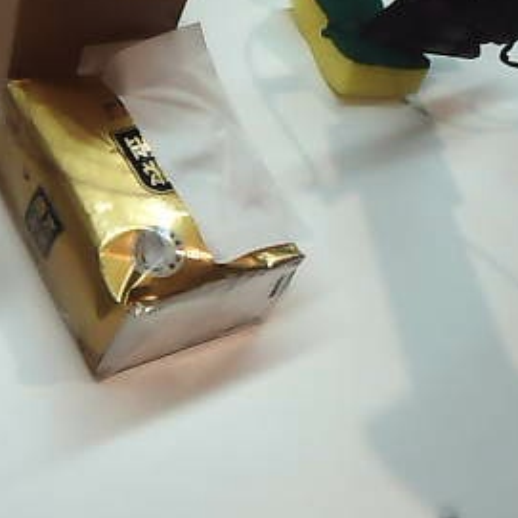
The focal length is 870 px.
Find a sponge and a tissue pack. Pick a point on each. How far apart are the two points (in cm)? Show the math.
Sponge: at (333, 4), depth ≈ 60.5 cm
Tissue pack: at (142, 291), depth ≈ 35.9 cm
Gap across the image ≈ 20.3 cm
Depth gap = 60.5 - 35.9 = 24.6 cm
Distance = sqrt(gap across the image^2 + depth gap^2) = sqrt(20.3^2 + 24.6^2) = 31.9 cm
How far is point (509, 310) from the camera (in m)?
0.52
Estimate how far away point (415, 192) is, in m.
0.56
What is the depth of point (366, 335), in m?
0.46
